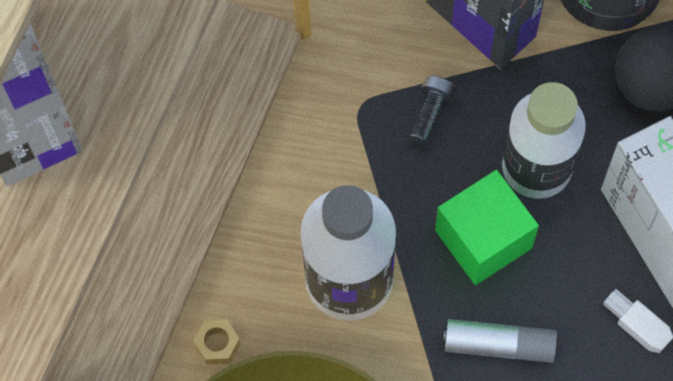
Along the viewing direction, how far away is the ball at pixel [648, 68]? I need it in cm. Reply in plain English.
Roughly 114.3 centimetres from the viewpoint.
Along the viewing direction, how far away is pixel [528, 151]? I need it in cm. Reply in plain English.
Roughly 110.2 centimetres from the viewpoint.
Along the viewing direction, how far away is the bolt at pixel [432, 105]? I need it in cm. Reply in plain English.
Roughly 117.6 centimetres from the viewpoint.
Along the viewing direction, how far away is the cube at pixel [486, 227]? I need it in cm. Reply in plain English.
Roughly 111.4 centimetres from the viewpoint.
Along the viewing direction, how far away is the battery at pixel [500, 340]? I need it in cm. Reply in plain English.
Roughly 111.4 centimetres from the viewpoint.
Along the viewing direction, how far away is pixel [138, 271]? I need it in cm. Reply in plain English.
Roughly 114.7 centimetres from the viewpoint.
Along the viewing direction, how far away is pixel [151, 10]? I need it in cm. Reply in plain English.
Around 94.2 centimetres.
